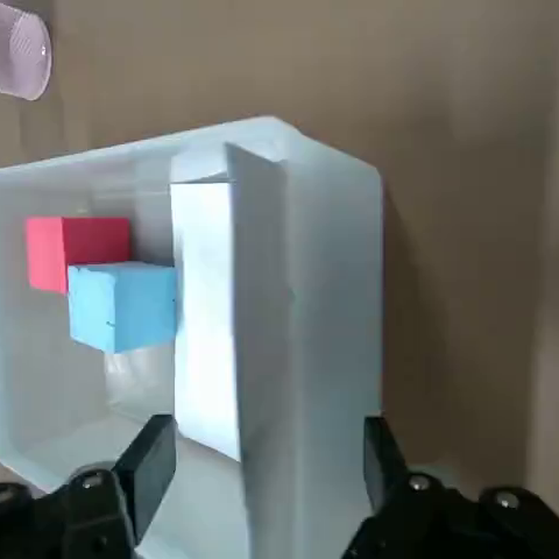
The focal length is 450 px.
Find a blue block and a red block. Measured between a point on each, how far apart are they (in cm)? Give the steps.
Blue block: pixel (124, 305), depth ≈ 33.3 cm
Red block: pixel (77, 247), depth ≈ 36.3 cm
Gap across the image ≈ 6.7 cm
Depth gap = 36.3 − 33.3 = 3.0 cm
Distance = √(gap across the image² + depth gap²) = √(6.7² + 3.0²) = 7.3 cm
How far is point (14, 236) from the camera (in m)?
0.383
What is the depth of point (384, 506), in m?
0.094
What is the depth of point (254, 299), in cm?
15.0
